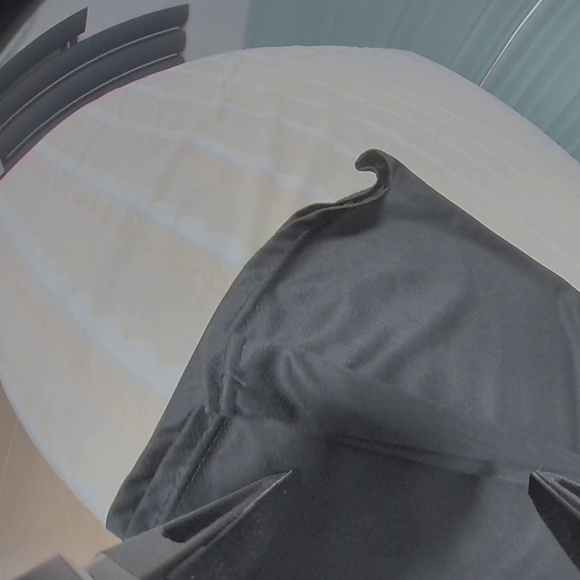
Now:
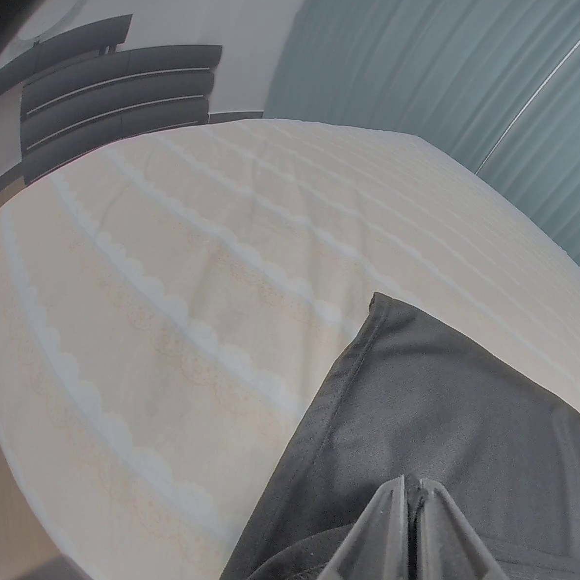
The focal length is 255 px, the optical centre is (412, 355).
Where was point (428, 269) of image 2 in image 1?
[410, 150]
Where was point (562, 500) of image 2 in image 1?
[570, 390]
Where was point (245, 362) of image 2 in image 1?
[200, 227]
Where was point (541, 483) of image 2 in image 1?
[544, 364]
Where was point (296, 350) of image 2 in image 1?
[252, 213]
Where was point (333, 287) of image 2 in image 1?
[297, 161]
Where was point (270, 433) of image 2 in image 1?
[217, 285]
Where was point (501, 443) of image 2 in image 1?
[493, 312]
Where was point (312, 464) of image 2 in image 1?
[255, 309]
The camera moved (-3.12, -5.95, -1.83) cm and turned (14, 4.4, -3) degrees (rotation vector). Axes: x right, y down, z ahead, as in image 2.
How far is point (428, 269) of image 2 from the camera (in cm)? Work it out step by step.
In image 1: (410, 150)
Lens distortion: too large to triangulate
Depth ≈ 30.1 cm
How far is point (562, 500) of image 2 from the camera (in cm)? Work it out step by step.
In image 1: (570, 390)
Lens distortion: too large to triangulate
Depth ≈ 20.6 cm
